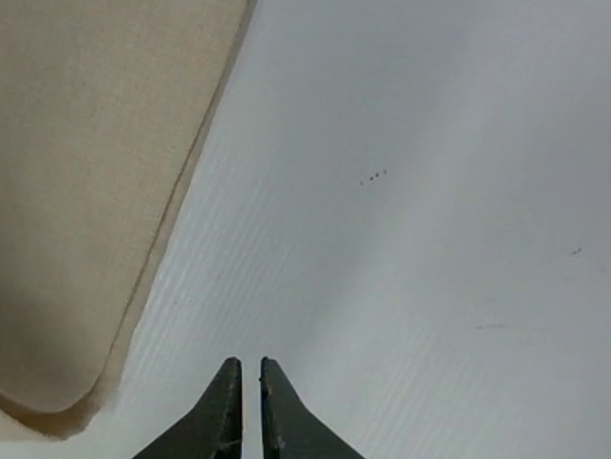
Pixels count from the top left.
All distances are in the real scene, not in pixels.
Quick check: how far is point (199, 345) from point (543, 376)? Best guess: 178 mm.
I'd like the distance from the camera to point (106, 113). Close to 290 mm.
Tell me the distance between the camera and point (492, 227). I'd say 303 mm.
Does the camera see point (255, 397) at a greater distance than point (543, 376)? Write 1 for yes and 0 for no. 0
Give me the direct distance from point (255, 397) to point (566, 419). Around 263 mm.
How far does the camera sit from point (199, 345)? Around 309 mm.
Point (106, 113) from point (368, 47), distance? Close to 127 mm.
